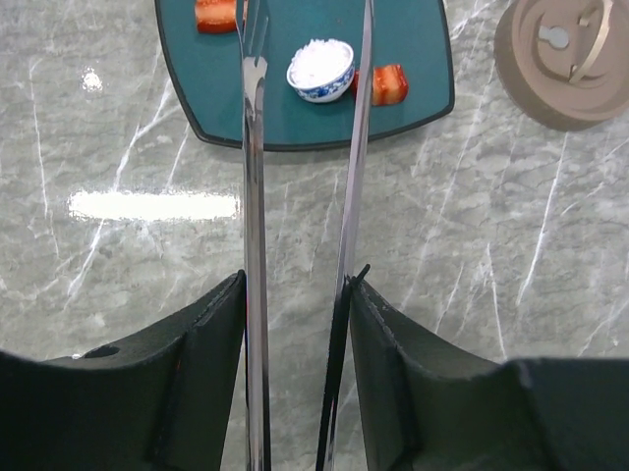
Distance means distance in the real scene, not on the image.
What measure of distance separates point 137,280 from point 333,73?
0.563ft

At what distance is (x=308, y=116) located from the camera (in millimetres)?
244

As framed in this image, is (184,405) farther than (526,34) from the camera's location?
No

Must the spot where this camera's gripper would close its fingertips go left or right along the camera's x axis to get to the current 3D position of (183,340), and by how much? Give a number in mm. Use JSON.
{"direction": "left", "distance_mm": 23}

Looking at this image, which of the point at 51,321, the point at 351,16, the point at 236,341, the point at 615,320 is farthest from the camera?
the point at 615,320

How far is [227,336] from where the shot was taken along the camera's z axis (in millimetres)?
116

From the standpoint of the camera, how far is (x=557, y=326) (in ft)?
0.906

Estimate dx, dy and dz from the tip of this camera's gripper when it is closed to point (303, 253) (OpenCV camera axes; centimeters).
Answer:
(-0.1, -0.7, 10.3)

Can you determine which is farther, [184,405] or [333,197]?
[333,197]

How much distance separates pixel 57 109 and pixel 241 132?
11.7cm

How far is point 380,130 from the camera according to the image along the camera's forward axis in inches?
9.73

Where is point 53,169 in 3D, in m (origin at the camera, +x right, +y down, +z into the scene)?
(-0.159, -0.042, 0.233)

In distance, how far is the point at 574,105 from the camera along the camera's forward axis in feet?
0.922

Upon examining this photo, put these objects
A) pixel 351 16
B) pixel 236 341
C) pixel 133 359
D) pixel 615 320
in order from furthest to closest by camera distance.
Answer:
pixel 615 320 → pixel 351 16 → pixel 236 341 → pixel 133 359

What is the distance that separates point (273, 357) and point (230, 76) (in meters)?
0.179

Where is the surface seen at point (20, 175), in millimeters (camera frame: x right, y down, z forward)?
(-177, -38, 230)

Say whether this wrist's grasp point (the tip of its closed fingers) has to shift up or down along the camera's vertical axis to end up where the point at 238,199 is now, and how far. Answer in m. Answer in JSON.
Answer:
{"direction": "up", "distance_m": 0.042}

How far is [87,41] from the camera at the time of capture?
243 millimetres

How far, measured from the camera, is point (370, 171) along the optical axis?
264 millimetres

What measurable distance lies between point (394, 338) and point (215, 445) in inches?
2.38

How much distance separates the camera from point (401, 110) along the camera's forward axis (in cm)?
25.0

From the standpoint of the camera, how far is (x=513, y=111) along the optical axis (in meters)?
0.286

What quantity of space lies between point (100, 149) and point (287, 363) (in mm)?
179

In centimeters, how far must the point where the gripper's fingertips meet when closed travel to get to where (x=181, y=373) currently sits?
7.5

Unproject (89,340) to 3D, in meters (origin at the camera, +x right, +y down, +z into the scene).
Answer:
(-0.134, 0.061, 0.228)

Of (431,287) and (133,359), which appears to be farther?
(431,287)

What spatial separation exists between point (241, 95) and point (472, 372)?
21.9 cm
